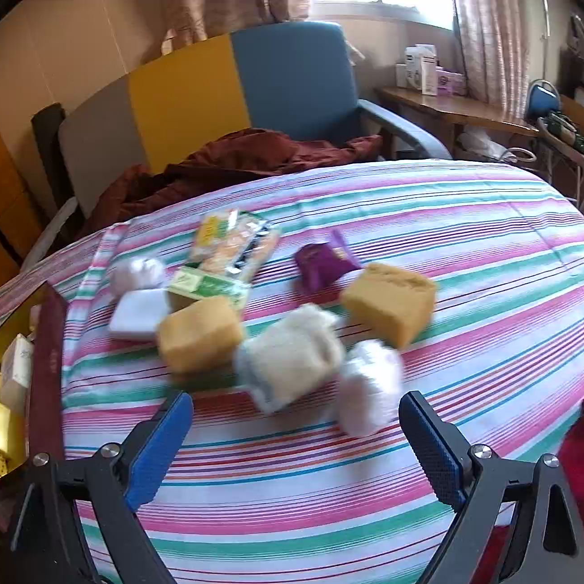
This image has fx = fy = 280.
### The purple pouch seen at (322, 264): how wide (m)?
0.050 m.

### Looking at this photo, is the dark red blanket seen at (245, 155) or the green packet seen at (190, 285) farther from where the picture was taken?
The dark red blanket.

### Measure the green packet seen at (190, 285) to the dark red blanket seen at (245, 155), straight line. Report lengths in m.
0.375 m.

